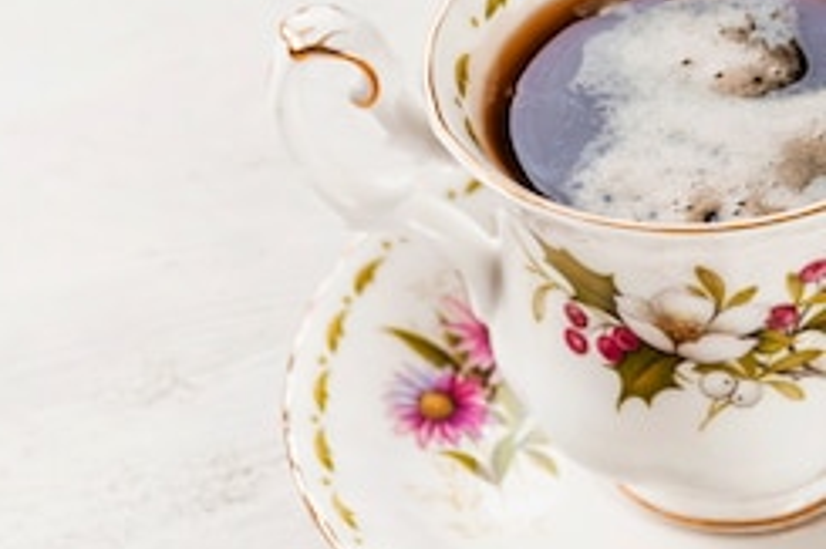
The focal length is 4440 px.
The estimate for the length of the cup handle at (375, 156) is 5.2 centimetres.
